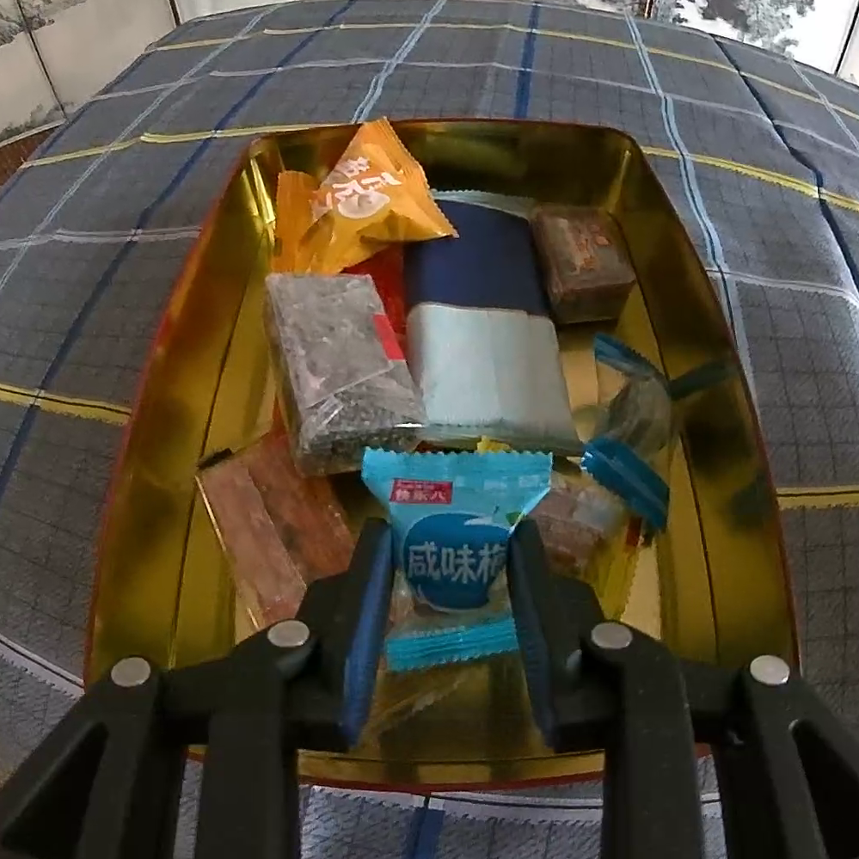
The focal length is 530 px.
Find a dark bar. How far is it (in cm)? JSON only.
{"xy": [334, 359], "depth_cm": 14.8}
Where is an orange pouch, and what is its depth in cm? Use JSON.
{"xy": [364, 196], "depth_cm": 18.2}
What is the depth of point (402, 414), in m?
0.148
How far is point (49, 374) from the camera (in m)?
0.204
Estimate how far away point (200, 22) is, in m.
0.488
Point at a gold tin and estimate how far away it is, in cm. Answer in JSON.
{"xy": [703, 282], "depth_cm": 15.9}
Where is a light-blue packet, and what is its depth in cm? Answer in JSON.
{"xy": [454, 531], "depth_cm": 11.2}
